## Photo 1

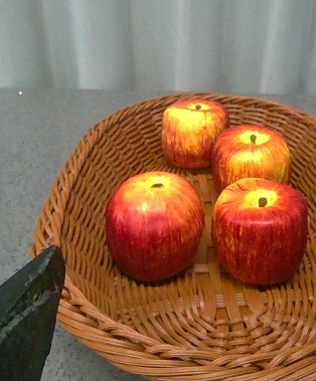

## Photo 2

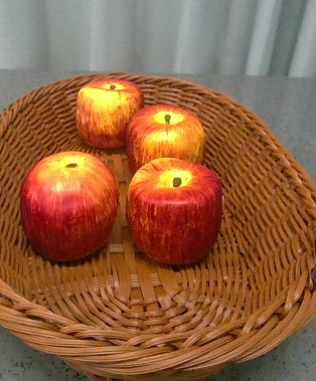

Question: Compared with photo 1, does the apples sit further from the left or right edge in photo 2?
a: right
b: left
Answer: a

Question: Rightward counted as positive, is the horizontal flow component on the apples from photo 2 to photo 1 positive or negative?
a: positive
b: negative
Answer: a

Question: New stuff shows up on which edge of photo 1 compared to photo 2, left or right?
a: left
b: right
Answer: a

